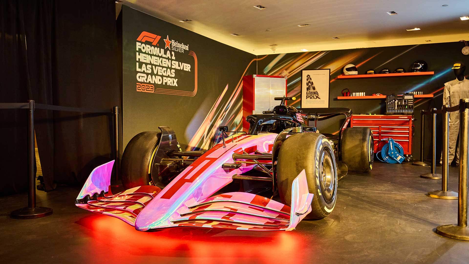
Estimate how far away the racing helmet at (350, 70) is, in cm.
892.2
